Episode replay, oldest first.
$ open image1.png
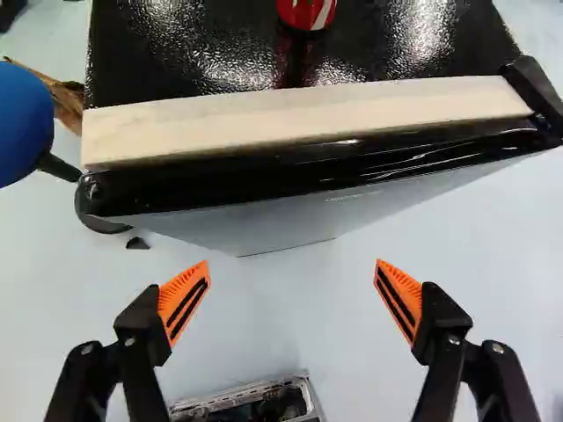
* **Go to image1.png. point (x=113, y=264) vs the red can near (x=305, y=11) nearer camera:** The red can near (x=305, y=11)
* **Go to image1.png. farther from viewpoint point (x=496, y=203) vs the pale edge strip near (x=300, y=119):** Point (x=496, y=203)
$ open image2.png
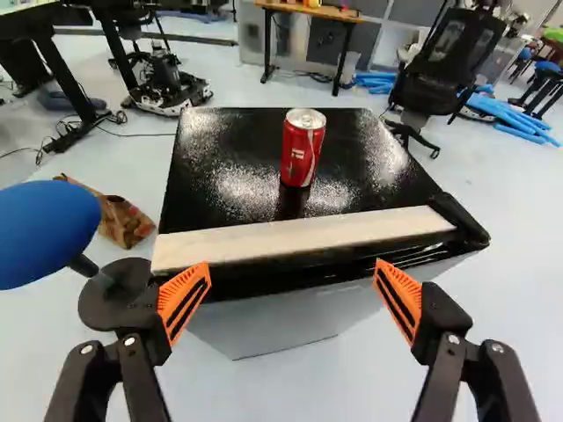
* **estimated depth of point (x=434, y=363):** 9.3 cm
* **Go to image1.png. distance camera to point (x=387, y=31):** 22.2 cm
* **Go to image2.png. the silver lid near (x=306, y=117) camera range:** 28.1 cm
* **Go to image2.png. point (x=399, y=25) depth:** 231.5 cm
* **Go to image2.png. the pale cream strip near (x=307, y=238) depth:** 28.7 cm
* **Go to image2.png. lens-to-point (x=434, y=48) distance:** 137.6 cm
